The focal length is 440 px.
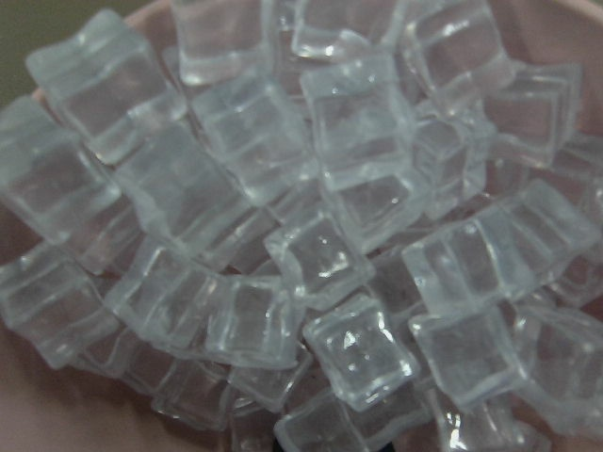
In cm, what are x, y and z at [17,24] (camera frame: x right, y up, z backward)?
(-14.4, 10.4, -22.0)

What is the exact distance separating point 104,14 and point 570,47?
121 millimetres

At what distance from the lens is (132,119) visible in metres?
0.118

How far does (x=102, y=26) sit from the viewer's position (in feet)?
0.375

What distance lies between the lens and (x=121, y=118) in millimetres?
117

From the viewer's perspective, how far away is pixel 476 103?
12.1 centimetres

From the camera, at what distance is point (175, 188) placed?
122mm

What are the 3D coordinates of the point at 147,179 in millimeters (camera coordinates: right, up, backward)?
(-43, 14, -121)

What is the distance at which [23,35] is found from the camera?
8.61 inches

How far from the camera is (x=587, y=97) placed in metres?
0.117

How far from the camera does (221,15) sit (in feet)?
0.373

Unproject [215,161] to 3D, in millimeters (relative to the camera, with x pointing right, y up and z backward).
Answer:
(-24, 19, -122)

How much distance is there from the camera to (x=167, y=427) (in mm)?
160
